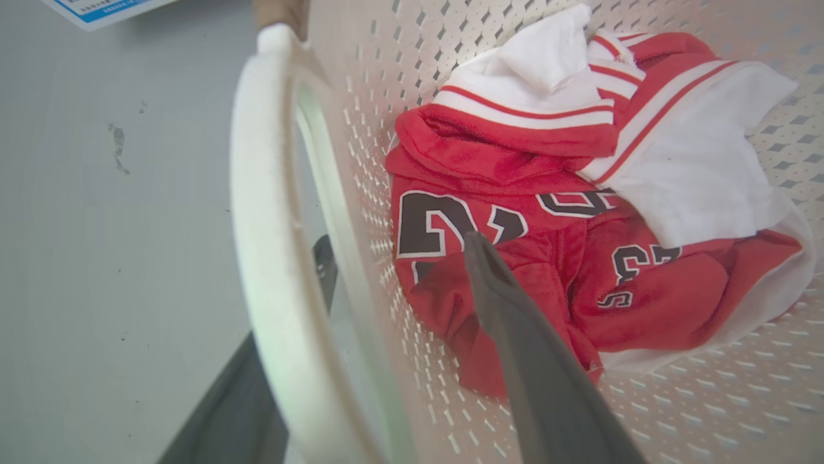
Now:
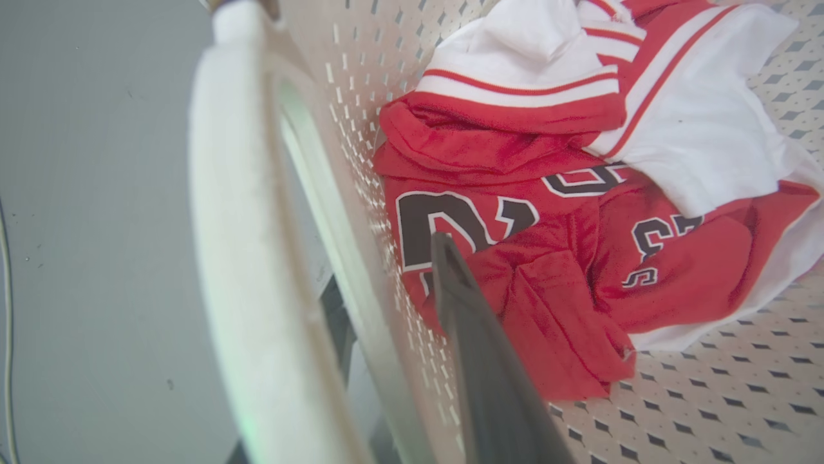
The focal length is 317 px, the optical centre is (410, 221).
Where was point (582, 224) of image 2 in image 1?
moved
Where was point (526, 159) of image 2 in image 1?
moved
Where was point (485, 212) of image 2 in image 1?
moved
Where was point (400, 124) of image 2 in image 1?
moved
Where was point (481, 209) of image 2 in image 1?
moved
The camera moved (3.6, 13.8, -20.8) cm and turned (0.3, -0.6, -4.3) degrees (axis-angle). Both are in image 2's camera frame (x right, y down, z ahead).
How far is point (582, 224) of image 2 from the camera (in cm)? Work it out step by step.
Match in image 1: it moved, so can't triangulate
Depth by eye ≈ 19.8 cm
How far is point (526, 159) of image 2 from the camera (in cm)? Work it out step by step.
Match in image 1: it moved, so can't triangulate
Depth by eye ≈ 19.4 cm
